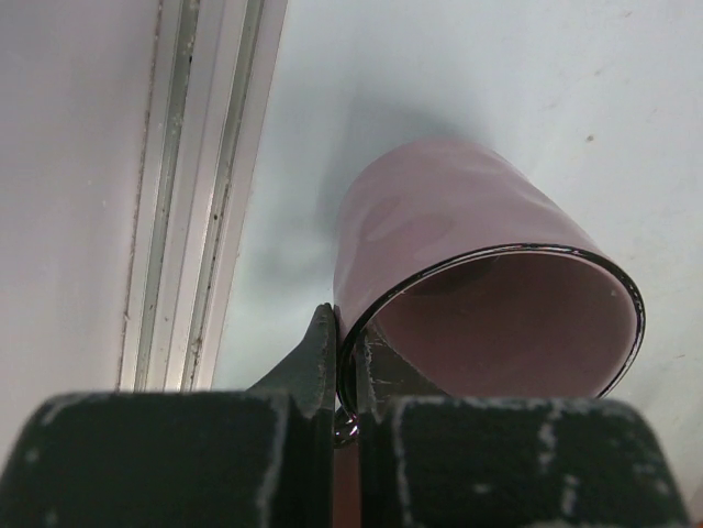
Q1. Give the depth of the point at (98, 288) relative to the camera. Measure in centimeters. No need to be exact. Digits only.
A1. 23

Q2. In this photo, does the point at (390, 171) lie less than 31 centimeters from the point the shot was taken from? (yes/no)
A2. Yes.

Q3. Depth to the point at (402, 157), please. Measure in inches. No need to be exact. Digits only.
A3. 7

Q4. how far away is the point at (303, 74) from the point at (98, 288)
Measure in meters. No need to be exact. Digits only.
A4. 0.16

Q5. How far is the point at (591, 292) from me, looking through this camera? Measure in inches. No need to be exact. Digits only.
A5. 6

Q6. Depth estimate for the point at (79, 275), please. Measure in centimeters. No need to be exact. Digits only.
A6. 21

